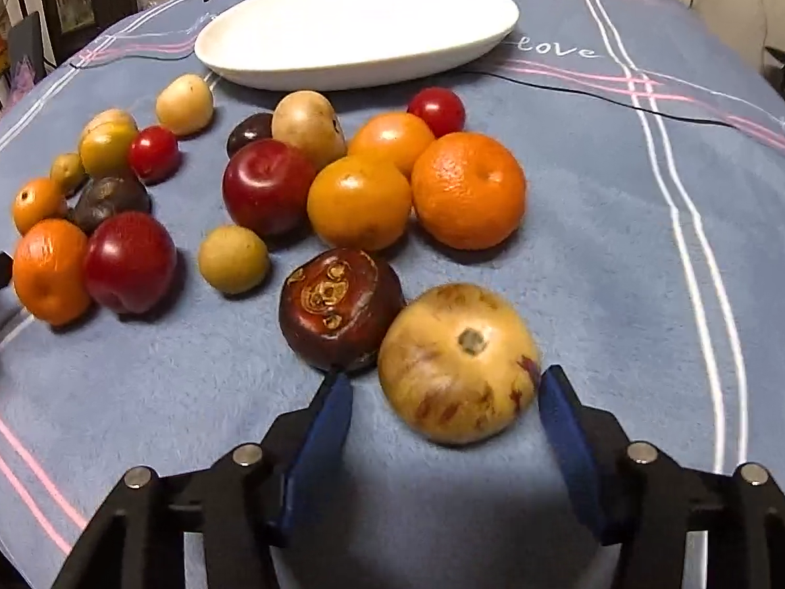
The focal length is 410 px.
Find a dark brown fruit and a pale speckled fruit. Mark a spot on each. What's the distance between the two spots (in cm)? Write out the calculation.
Dark brown fruit: pixel (341, 318), depth ≈ 11.5 cm
Pale speckled fruit: pixel (457, 363), depth ≈ 9.9 cm
Difference in the image plane ≈ 3.5 cm
Depth difference = 11.5 - 9.9 = 1.6 cm
Distance = sqrt(difference in the image plane^2 + depth difference^2) = sqrt(3.5^2 + 1.6^2) = 3.8 cm
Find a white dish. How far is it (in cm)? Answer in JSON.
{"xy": [357, 27], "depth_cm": 29.5}
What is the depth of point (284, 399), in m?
0.116
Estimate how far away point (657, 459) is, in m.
0.070
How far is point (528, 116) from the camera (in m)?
0.220
